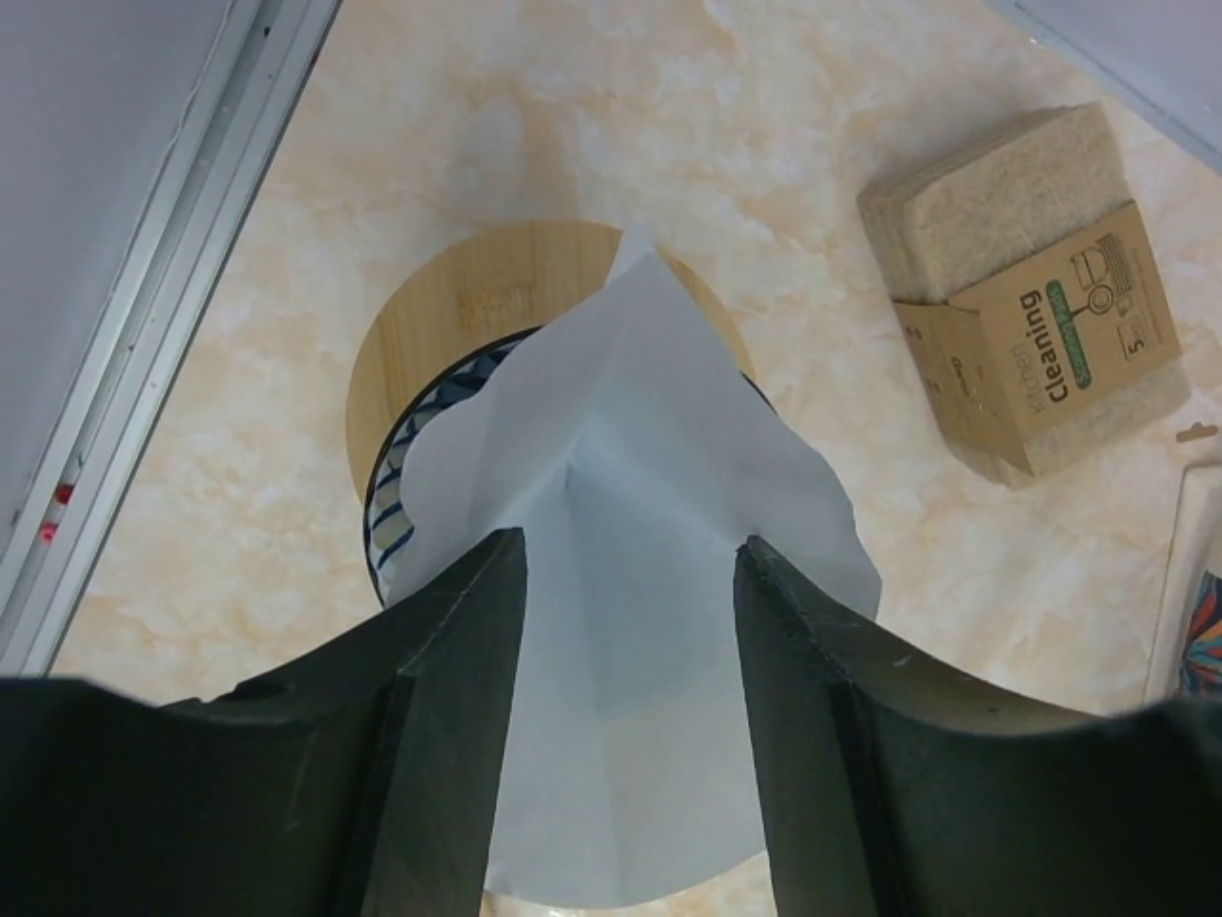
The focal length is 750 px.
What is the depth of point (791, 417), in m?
0.375
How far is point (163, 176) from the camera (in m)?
0.328
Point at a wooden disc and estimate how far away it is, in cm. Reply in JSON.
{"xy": [510, 277], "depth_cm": 20.4}
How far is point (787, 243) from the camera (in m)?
0.357
